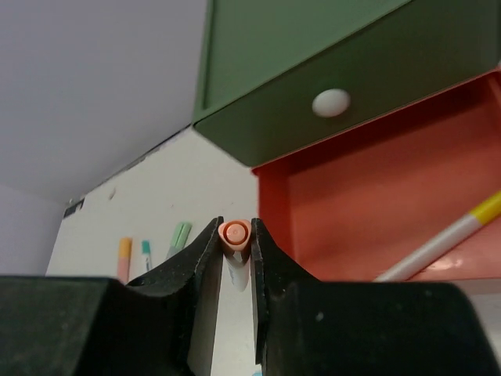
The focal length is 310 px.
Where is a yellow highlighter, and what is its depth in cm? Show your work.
Pixel: (488, 211)
Edge pixels: (437, 235), (448, 250)
Apparent span = √((448 - 437)² + (250 - 235)²) = 19 px
Real span ≈ 1.2 cm
Depth = focal length · real span / apparent span = 310 · 1.2 / 19 = 19.6 cm
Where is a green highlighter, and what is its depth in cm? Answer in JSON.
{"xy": [183, 227], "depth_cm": 51.4}
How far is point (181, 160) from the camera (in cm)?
63.0
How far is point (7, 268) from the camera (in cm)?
79.2
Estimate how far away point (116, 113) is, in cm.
67.0
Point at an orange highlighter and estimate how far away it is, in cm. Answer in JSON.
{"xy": [236, 231], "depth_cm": 12.2}
